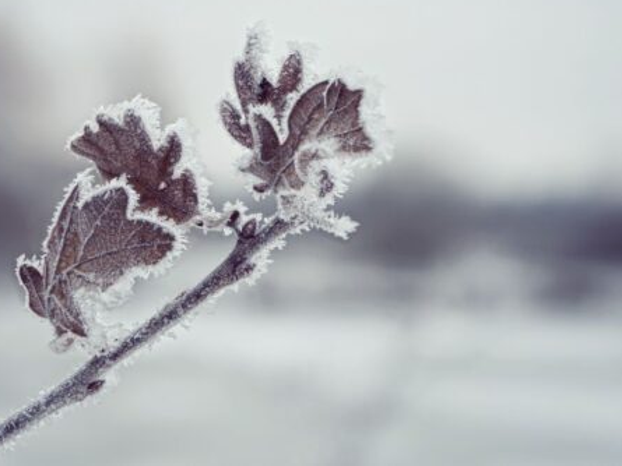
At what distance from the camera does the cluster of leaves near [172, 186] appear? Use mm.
277mm
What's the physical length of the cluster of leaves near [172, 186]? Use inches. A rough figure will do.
3in
